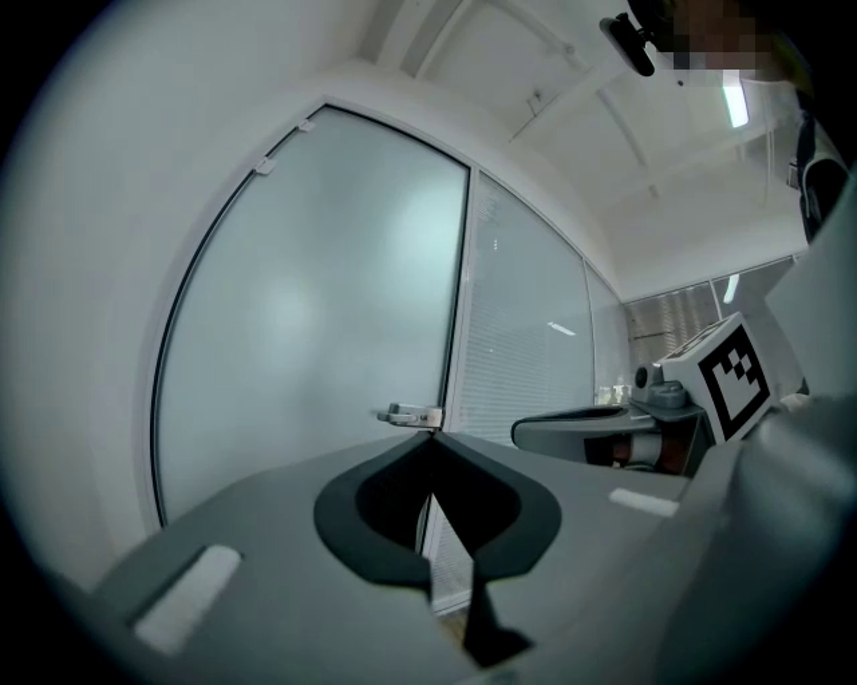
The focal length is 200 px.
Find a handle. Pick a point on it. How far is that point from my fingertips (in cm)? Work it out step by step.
Where the fingertips would meet: at (443, 431), depth ≈ 11.0 cm
Handle: at (411, 418), depth ≈ 59.4 cm
Ahead = object depth - fingertip depth = 59.4 - 11.0 = 48.4 cm
Right of the fingertips ≈ -6.2 cm
Down from the fingertips ≈ 18.9 cm
Distance = sqrt(ahead^2 + right^2 + down^2) = sqrt(48.4^2 + (-6.2)^2 + 18.9^2) = 52.3 cm
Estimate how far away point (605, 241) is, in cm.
202.8
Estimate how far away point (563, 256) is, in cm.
120.8
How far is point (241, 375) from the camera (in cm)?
41.2
